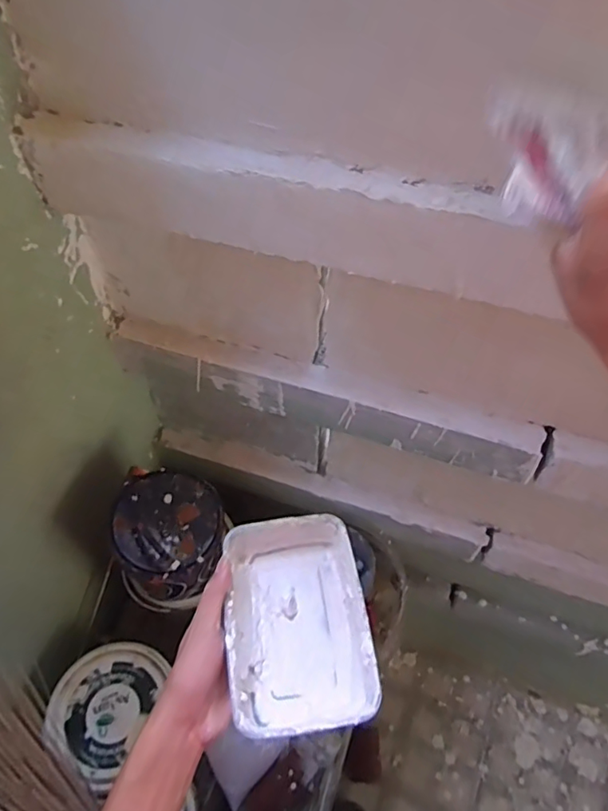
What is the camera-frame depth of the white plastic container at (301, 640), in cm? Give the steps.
Opposite edges: (304, 515), (304, 735)
True size across the line of sight ≈ 19.1 cm
Apparent size = 735 − 515 = 220 px
Focal length ≈ 530 px
Depth = focal length × true size / apparent size = 530 × 19.1 / 220 = 46.0 cm
